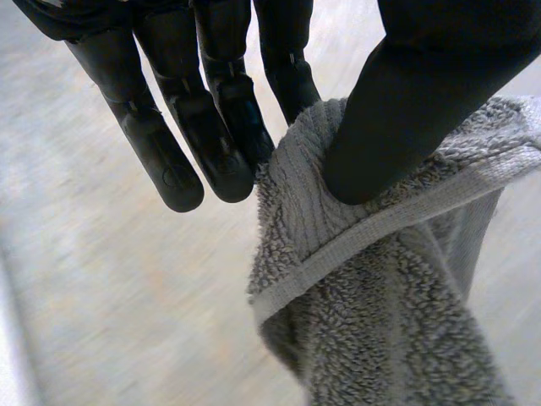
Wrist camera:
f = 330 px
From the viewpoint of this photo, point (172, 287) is 53.4cm away.
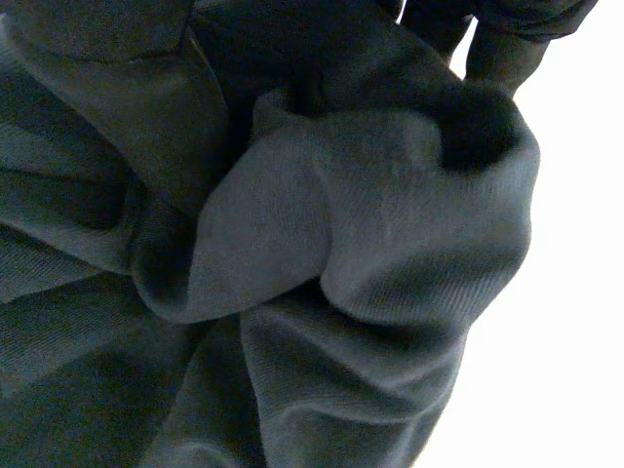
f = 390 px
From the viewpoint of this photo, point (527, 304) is 50.8cm away.
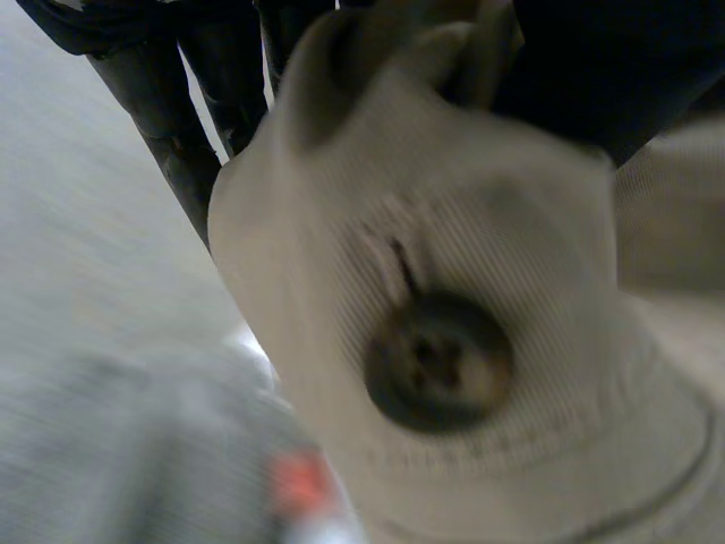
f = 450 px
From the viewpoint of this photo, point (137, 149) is 52.8cm away.
